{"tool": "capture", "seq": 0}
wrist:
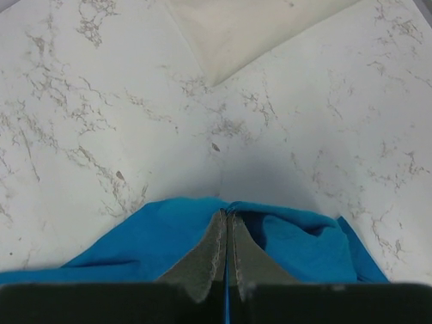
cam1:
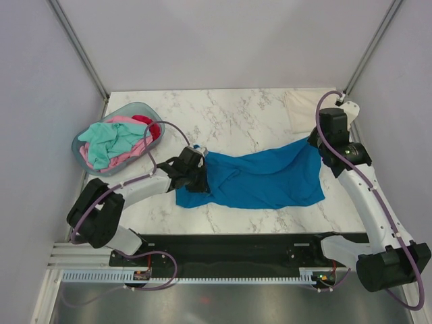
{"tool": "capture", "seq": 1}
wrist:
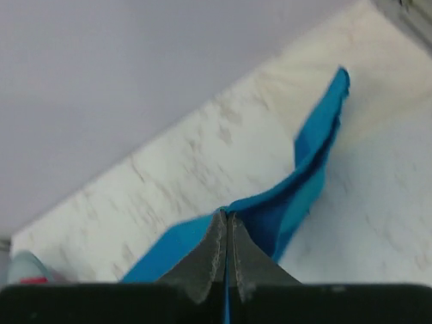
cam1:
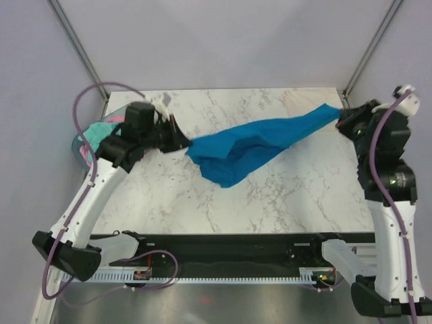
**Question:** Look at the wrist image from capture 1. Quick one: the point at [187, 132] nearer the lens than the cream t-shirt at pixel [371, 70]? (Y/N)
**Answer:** N.

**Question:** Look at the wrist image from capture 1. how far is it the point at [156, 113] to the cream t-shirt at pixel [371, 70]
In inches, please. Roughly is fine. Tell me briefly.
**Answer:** About 18 inches, straight-line.

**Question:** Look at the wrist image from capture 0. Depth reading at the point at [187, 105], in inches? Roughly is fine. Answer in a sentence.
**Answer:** I'd say 17 inches.

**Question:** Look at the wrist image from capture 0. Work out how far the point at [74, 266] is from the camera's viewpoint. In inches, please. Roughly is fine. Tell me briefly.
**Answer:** Somewhere near 16 inches.

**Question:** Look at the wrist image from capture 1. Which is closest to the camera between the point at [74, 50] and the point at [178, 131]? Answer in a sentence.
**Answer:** The point at [74, 50] is closer.

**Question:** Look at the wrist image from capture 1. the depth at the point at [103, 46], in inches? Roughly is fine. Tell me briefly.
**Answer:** Roughly 24 inches from the viewpoint.

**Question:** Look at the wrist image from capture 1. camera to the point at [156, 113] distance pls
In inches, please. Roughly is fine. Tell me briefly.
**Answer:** Somewhere near 30 inches.

